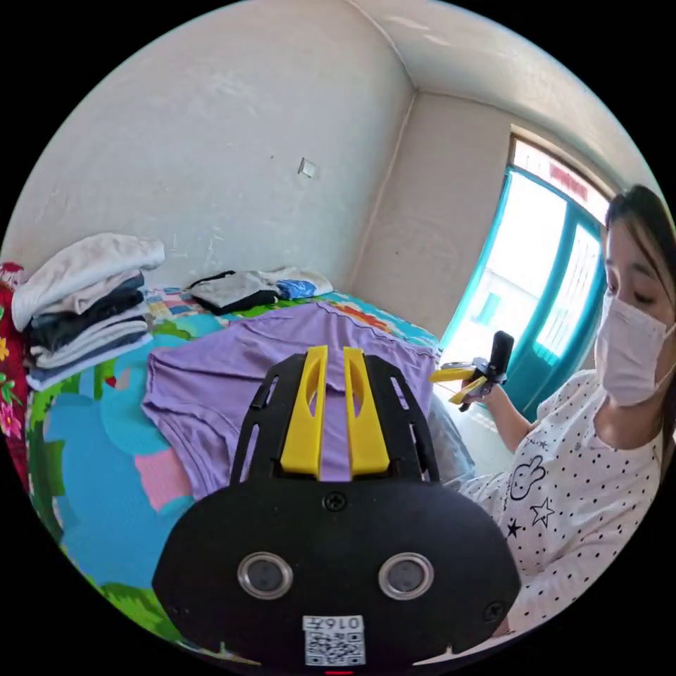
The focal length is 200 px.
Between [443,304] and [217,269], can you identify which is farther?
[443,304]

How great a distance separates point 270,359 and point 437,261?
1764 millimetres

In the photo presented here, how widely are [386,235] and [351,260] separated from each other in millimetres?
447

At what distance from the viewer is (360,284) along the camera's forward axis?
2.036 m

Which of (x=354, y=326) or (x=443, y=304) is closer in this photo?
(x=354, y=326)

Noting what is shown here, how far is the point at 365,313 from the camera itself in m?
0.973

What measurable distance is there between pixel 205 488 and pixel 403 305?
6.422ft

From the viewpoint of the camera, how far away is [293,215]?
1.020 metres

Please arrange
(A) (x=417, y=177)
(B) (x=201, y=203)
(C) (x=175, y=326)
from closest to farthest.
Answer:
(C) (x=175, y=326)
(B) (x=201, y=203)
(A) (x=417, y=177)

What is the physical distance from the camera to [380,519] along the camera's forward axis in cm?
4.0

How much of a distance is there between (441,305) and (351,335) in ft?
4.637

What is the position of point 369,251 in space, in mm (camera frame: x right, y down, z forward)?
(302, -943, 1893)

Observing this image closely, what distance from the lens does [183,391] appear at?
29.6 centimetres

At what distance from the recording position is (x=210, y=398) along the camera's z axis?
1.017ft

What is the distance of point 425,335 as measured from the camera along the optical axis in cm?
92.7

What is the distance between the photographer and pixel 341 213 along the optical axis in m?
1.349

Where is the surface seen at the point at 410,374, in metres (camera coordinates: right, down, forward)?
(0.214, 0.091, 0.571)

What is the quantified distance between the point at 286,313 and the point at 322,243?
938mm

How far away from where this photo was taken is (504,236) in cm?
133.2

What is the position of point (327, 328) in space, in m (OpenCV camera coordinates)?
(-0.042, -0.054, 0.687)

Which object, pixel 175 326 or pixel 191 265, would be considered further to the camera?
pixel 191 265

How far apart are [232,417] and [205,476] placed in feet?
0.379

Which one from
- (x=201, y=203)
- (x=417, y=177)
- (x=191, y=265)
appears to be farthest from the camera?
(x=417, y=177)
